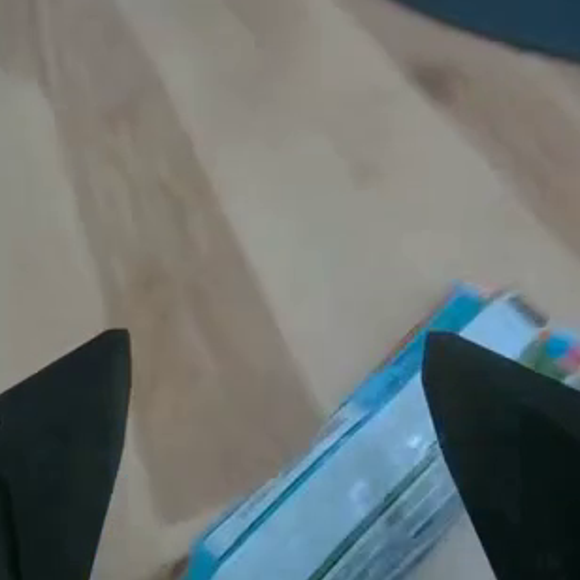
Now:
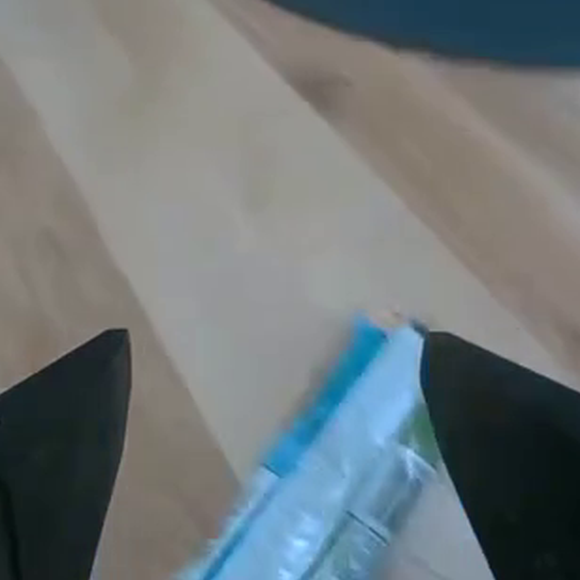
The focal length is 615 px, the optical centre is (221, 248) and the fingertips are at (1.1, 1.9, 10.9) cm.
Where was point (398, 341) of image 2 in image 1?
[493, 306]
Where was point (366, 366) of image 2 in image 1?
[459, 323]
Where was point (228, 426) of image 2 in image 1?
[320, 370]
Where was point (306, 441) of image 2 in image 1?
[393, 386]
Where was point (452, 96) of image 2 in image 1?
[572, 95]
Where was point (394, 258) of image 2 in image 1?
[495, 235]
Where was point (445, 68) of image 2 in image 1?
[568, 69]
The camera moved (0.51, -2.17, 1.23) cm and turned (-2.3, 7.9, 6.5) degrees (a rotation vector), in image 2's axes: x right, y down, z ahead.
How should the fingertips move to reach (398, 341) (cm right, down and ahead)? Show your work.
Same point in image 1: (493, 306)
Lens distortion: small
Corrected for the turn = (493, 306) rotated by (2.3, -7.9, -6.5) degrees = (400, 254)
Shift in y = 254 − 341 = -87 px
Pixels from centre = 254 − 248 = 6 px
Depth = (focal length × move down − pixels from centre × move ahead) / shift = (615 × (-2.17) − 6 × 1.23) / (-87) = (-1334.55 − 7.38) / (-87) = -1341.93 / (-87) = 15.4 cm
Right of the camera = (x − centre x) × depth / focal length = (398 − 221) × 15.4 / 615 = 4.4 cm
Down from the camera = (y − centre y) × depth / focal length = (341 − 248) × 15.4 / 615 = 2.3 cm
From the fingertips = (right, down, depth) − fingertips = (4.4, 2.3, 15.4) − (1.1, 1.9, 10.9) = (3.3, 0.4, 4.5) cm
Between the fingers? no
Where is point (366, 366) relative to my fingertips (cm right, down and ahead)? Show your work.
Same point in image 1: (459, 323)
Lens distortion: small
Corrected for the turn = (459, 323) rotated by (2.3, -7.9, -6.5) degrees = (371, 274)
Shift in y = 274 − 366 = -92 px
Pixels from centre = 274 − 248 = 26 px
Depth = (focal length × move down − pixels from centre × move ahead) / shift = (615 × (-2.17) − 26 × 1.23) / (-92) = (-1334.55 − 31.98) / (-92) = -1366.53 / (-92) = 14.9 cm
Right of the camera = (x − centre x) × depth / focal length = (366 − 221) × 14.9 / 615 = 3.5 cm
Down from the camera = (y − centre y) × depth / focal length = (366 − 248) × 14.9 / 615 = 2.9 cm
From the fingertips = (right, down, depth) − fingertips = (3.5, 2.9, 14.9) − (1.1, 1.9, 10.9) = (2.4, 1.0, 4.0) cm
Between the fingers? no
